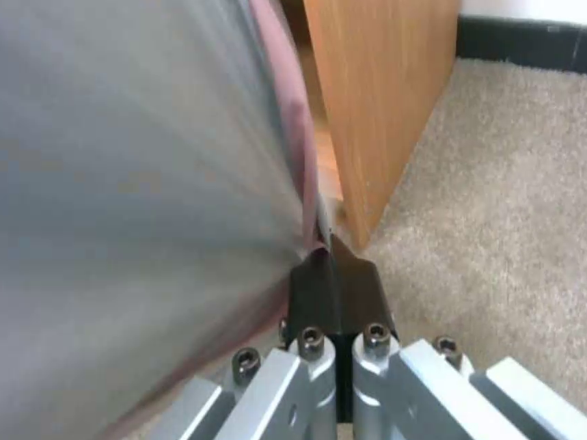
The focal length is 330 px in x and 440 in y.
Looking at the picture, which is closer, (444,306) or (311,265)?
(311,265)

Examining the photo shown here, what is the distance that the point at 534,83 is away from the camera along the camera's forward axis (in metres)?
0.483

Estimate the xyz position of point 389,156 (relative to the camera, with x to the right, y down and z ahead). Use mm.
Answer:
(125, -62, 432)

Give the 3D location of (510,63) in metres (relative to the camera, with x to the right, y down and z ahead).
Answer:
(0.345, -0.188, 0.516)

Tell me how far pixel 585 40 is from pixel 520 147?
144 millimetres

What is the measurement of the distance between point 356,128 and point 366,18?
80 millimetres

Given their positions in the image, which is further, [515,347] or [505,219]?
[505,219]

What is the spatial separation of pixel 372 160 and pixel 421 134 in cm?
15.6

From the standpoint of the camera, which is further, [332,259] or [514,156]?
[514,156]

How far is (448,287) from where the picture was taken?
38.4 centimetres

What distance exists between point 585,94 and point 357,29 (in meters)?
0.376

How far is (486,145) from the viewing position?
461 mm

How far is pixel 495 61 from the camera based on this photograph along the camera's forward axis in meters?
0.526

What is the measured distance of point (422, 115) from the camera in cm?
49.5

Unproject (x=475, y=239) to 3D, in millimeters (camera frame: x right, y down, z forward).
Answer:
(225, 18, 402)

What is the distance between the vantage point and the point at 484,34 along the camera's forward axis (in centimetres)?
51.6

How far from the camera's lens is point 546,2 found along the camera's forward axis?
0.446m

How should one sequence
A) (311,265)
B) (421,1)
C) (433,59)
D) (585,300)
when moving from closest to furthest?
(311,265)
(585,300)
(421,1)
(433,59)

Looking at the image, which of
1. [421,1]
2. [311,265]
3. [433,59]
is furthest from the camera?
[433,59]

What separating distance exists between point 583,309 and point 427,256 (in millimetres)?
159

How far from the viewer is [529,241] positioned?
1.246 feet

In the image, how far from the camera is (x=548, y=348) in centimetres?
32.5

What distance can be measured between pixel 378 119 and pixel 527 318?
0.750 feet
